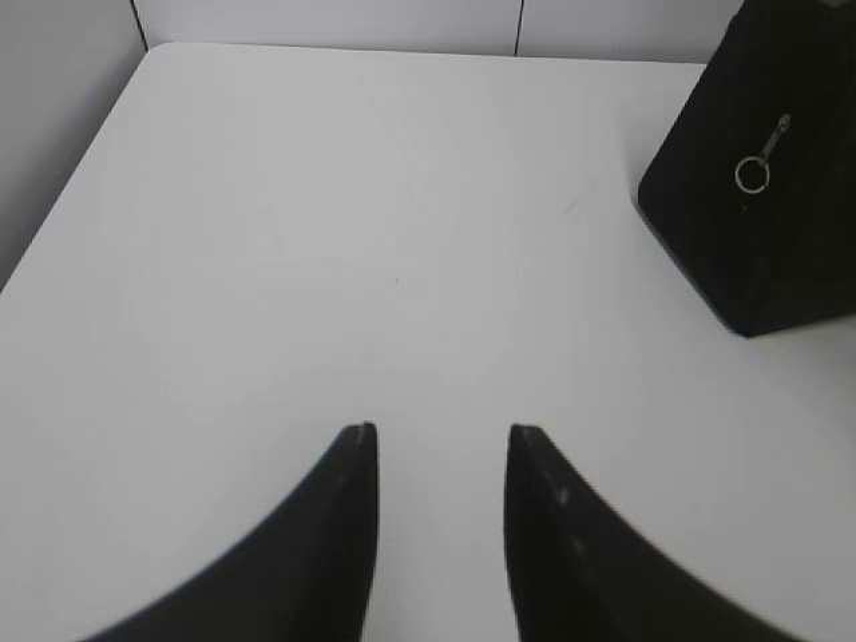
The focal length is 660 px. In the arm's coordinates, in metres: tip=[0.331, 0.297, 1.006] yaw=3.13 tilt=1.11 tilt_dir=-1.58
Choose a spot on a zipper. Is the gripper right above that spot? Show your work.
Zipper: at (761, 162)
Spot straight below the gripper: below the image
Error right in the image: about 0.192 m
Error up in the image: about 0.267 m
Image right, in the arm's axes = (cos(yaw), sin(yaw)) = (cos(3.13), sin(3.13)) = (-1.000, 0.012)
Image up, in the arm's axes = (-sin(yaw), cos(yaw)) = (-0.012, -1.000)
Move = error right * image right + error up * image up = 0.192 * (-1.000, 0.012) + 0.267 * (-0.012, -1.000) = (-0.195, -0.265) m
Goal = tip + move = (0.331, 0.297) + (-0.195, -0.265) = (0.136, 0.032) m
Distance to move = sqrt((-0.195)^2 + (-0.265)^2) = 0.329 m
Lined up (within 0.02 m)? 0.329 >= 0.02, so no
